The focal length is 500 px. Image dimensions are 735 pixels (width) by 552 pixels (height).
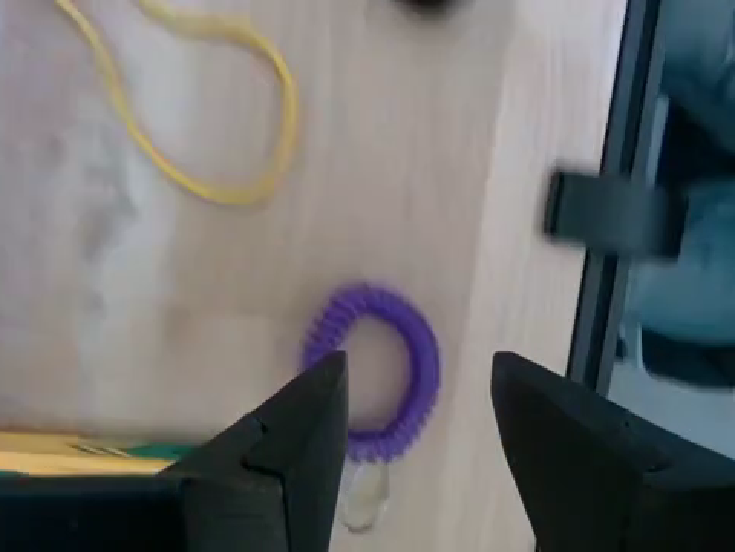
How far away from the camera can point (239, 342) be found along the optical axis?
14.1 cm

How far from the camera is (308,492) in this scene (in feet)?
0.226

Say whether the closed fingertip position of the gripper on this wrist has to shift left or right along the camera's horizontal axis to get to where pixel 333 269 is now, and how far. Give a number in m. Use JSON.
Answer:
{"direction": "left", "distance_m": 0.022}

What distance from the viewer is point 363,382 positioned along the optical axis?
0.499 feet

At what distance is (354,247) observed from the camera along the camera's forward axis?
0.148m

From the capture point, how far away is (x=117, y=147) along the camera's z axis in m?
0.128

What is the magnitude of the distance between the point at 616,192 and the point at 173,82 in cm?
14.0

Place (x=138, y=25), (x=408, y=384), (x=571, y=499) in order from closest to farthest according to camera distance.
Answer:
1. (x=571, y=499)
2. (x=138, y=25)
3. (x=408, y=384)

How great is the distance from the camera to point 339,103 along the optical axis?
0.470ft

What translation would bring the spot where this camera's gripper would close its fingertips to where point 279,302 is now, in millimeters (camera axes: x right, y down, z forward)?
(-37, -13, 34)

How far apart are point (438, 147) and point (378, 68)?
0.096 ft

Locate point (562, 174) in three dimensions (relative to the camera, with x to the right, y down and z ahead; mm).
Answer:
(65, -34, 164)

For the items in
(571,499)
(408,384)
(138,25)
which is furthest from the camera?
(408,384)

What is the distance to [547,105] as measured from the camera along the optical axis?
163 millimetres

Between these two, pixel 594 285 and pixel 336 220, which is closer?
pixel 336 220

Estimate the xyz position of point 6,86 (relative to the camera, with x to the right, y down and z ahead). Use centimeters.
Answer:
(-8.7, -4.5, 12.0)

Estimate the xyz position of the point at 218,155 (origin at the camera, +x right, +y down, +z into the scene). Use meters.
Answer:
(-0.040, -0.032, 0.135)

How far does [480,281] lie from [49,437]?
13.0cm

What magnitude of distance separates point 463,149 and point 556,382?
9.0cm

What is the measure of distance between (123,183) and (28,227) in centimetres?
2.5

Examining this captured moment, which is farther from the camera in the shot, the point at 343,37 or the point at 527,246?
the point at 527,246

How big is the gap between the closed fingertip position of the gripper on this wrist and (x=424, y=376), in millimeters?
43

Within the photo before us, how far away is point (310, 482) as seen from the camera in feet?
0.228

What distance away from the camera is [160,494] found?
3.4 cm

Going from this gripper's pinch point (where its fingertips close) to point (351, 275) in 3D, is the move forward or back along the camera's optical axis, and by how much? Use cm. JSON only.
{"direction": "forward", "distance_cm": 3.9}

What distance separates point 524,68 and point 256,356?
12.3cm
